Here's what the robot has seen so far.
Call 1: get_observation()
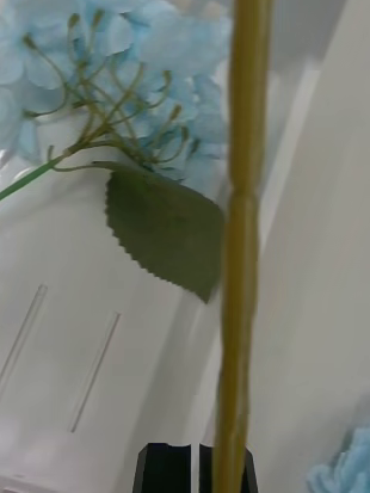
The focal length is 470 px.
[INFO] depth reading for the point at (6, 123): 29cm
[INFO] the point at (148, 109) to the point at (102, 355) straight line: 15cm
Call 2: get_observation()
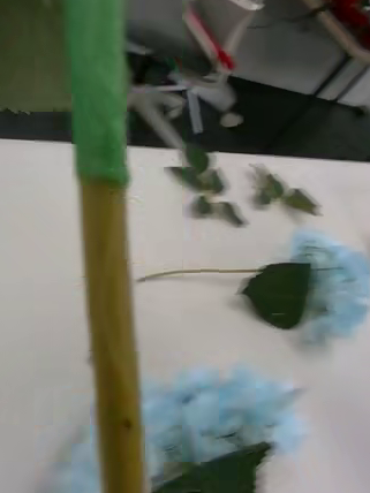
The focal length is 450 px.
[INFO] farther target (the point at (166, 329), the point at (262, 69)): the point at (262, 69)
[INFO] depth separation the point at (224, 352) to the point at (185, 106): 184cm
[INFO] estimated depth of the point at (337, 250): 57cm
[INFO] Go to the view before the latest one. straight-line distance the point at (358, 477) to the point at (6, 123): 32cm
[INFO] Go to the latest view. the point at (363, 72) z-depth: 344cm
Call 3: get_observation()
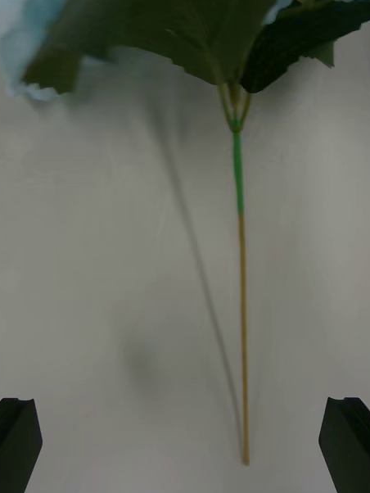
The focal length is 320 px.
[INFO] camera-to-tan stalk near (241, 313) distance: 19cm
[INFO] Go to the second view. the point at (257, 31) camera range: 263cm
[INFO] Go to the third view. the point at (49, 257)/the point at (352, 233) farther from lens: the point at (352, 233)
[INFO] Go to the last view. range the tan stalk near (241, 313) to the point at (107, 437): 11cm
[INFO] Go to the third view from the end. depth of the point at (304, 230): 36cm
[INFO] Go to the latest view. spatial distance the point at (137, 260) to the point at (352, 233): 13cm
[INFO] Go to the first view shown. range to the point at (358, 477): 30cm
